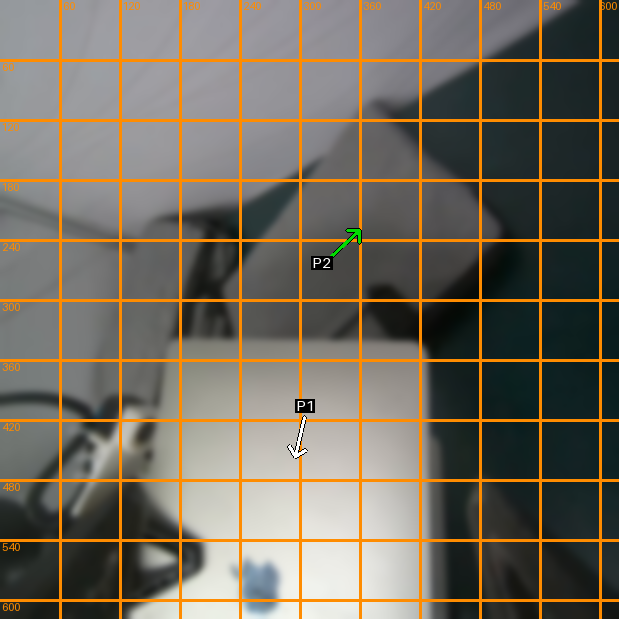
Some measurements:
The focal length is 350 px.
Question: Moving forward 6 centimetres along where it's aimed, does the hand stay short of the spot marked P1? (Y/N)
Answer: Y

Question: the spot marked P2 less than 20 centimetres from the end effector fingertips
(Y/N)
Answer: N

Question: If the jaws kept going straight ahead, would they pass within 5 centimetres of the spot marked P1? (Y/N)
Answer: N

